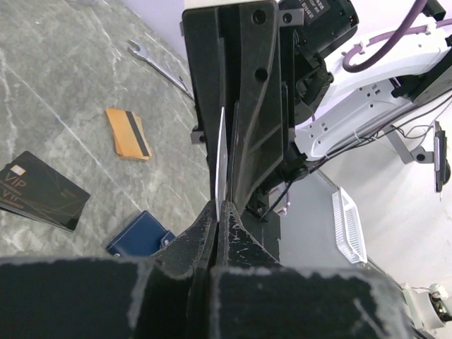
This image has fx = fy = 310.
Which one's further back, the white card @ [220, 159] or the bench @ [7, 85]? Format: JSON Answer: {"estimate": "bench"}
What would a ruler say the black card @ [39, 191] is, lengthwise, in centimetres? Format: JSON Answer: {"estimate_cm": 8.9}
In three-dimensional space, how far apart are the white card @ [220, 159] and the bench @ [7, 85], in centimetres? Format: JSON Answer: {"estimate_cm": 35.5}
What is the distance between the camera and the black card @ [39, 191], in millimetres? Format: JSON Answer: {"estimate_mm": 326}
